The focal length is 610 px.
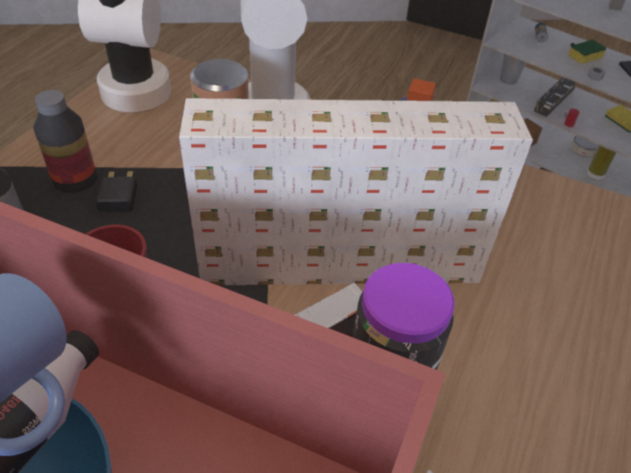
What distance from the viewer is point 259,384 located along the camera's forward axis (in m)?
0.479

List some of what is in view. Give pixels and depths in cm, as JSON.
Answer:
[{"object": "bottle", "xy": [63, 143], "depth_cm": 68.3}, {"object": "cube", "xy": [421, 91], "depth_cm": 67.2}, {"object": "box", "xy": [347, 187], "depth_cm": 55.4}]

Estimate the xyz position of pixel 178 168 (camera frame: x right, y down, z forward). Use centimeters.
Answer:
(-17.2, -8.6, 77.3)

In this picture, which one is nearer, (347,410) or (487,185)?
(347,410)

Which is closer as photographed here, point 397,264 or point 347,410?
point 347,410

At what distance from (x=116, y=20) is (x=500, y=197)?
0.516 m

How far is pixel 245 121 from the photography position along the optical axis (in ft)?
1.718

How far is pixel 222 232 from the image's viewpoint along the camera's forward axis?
589mm

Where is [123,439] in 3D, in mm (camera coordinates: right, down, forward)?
(-164, 173, 523)

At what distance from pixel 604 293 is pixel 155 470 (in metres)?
0.488

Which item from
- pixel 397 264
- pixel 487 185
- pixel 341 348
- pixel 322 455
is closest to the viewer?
pixel 341 348

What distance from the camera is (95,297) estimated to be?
0.496 meters

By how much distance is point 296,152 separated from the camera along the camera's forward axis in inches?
20.56

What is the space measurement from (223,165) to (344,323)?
17.2 centimetres

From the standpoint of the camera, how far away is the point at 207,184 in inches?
21.40

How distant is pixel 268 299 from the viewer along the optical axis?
2.090 feet

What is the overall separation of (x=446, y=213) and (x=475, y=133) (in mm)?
89

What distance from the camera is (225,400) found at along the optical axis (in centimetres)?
52.6
